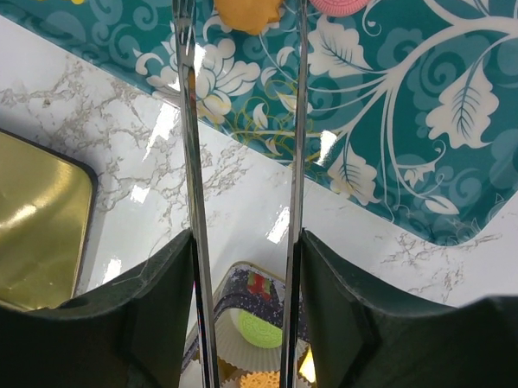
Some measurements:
(1) To get to the orange cookie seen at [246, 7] in this view, which way must the pink disc slide, left or right?
Solution: Left.
(2) Is advancing the gripper 29 centimeters enough to take its fingertips past the orange cookie? Reply YES or NO.
Solution: YES.
(3) Would the fingertips overshoot the pink disc if the gripper advanced 7 centimeters? Reply YES or NO.
Solution: NO.
